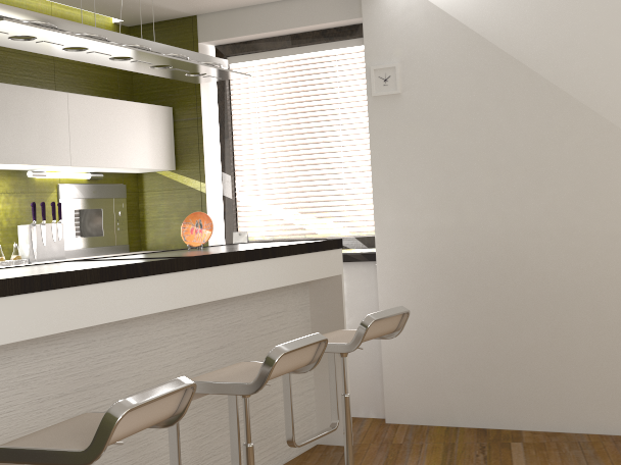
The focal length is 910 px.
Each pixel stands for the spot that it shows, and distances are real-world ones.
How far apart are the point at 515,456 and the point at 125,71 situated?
11.9 feet

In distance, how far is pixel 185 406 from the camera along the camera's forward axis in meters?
2.53

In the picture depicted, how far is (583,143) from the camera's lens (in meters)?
4.90

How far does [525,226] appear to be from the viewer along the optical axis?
199 inches

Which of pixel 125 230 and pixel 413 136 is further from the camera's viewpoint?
pixel 125 230

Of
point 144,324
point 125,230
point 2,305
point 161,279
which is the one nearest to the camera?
point 2,305

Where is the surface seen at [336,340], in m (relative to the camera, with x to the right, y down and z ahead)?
(0.11, 0.45, 3.84)

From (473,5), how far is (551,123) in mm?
821

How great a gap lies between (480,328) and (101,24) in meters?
3.19

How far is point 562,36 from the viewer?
493cm

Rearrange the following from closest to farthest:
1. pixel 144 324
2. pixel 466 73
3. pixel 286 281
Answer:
pixel 144 324
pixel 286 281
pixel 466 73

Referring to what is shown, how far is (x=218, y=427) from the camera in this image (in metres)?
4.17

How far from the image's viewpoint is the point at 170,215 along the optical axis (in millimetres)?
6237

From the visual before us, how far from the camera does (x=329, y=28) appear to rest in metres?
5.82

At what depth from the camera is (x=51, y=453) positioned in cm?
223

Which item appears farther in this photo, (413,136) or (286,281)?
(413,136)

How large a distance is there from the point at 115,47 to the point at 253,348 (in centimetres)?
167

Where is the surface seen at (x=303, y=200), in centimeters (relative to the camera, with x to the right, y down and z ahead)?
(-4, -21, 601)

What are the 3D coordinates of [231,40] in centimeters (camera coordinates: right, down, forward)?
(-53, -130, 605)

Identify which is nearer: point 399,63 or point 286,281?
point 286,281

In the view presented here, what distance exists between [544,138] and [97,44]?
2608 mm

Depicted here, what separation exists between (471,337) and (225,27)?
8.49ft

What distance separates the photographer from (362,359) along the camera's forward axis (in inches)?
223
